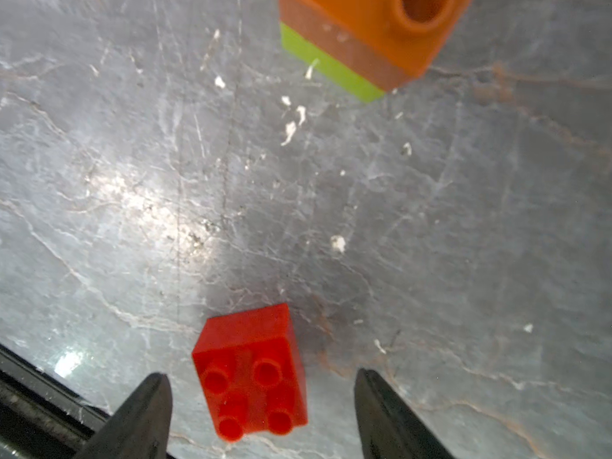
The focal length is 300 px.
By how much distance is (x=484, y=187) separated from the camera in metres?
0.103

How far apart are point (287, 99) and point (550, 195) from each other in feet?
0.285

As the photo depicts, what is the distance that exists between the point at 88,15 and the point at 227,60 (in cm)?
4.6

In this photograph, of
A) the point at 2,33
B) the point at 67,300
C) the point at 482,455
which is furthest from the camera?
the point at 482,455

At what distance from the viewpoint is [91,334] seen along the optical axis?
109mm

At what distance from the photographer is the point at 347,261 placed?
4.19 inches

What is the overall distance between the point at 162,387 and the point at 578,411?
14.6 centimetres

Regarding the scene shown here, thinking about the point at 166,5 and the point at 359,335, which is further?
the point at 359,335

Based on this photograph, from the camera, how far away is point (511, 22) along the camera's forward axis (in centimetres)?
9.1

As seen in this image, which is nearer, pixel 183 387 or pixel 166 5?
pixel 166 5

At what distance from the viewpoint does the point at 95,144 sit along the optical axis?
91 mm

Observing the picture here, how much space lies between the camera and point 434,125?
97 mm

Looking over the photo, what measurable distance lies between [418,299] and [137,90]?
0.116 meters

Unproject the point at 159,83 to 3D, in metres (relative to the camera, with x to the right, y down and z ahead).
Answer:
(-0.047, -0.044, 0.088)

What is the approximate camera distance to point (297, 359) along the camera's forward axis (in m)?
0.103

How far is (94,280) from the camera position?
103 mm

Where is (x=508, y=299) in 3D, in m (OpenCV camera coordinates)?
(0.067, 0.022, 0.113)

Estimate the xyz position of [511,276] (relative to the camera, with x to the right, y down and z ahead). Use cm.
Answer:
(6.7, 1.4, 11.1)

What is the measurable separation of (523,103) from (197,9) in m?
0.101

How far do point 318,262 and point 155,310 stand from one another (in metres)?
0.064

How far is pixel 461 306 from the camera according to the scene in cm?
11.3

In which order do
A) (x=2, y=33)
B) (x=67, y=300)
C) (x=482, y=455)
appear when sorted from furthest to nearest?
(x=482, y=455) > (x=67, y=300) > (x=2, y=33)
